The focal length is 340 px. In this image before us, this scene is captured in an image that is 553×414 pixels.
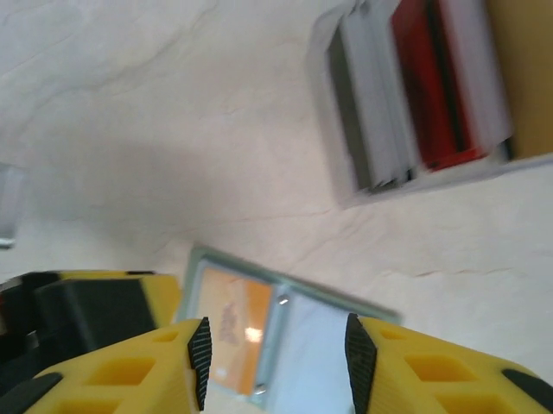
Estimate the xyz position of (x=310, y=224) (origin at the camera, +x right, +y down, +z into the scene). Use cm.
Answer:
(2.7, 1.1, 23.6)

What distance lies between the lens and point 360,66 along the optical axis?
0.553ft

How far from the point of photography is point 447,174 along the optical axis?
0.204 meters

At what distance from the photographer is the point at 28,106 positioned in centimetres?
33.0

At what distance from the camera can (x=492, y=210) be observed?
19.7 centimetres

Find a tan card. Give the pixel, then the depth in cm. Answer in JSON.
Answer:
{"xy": [523, 73], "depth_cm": 13.7}

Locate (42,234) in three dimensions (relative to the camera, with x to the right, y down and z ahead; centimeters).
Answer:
(-22.6, 2.5, 33.1)

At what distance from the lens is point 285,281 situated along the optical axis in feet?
0.801

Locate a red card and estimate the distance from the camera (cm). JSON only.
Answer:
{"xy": [429, 86], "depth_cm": 15.9}

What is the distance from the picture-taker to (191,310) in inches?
10.59

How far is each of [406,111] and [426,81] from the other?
0.055 feet

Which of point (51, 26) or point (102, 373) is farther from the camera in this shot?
point (51, 26)

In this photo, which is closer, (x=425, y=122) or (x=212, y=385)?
(x=425, y=122)

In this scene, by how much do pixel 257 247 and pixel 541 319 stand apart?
0.582 ft

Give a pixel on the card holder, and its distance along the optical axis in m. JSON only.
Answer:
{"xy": [346, 302], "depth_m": 0.229}

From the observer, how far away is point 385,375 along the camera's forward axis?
6.2 centimetres

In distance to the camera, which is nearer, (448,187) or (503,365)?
(503,365)

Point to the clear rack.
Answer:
(346, 194)

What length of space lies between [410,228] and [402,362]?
0.159 m

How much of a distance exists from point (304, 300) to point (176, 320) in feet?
0.362

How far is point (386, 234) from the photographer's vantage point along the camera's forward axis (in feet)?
0.716
